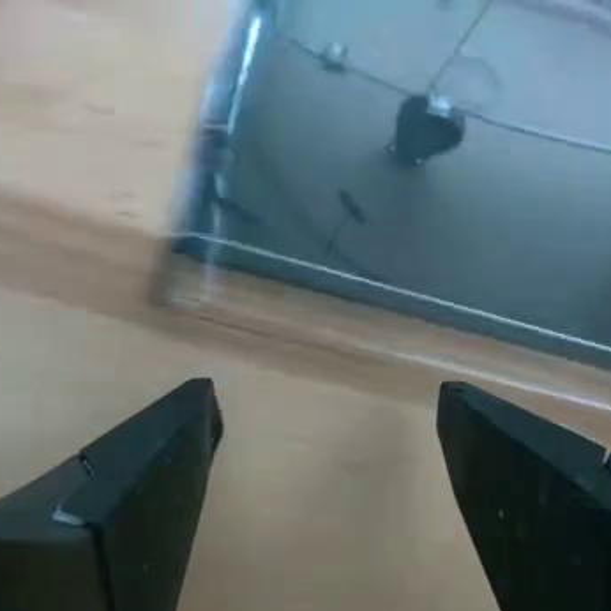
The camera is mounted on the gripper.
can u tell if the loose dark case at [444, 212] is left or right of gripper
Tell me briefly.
Right, no doubt.

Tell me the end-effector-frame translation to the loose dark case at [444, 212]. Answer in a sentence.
It's 0.028 m right, 0.031 m up and 0.041 m forward in the gripper's frame.

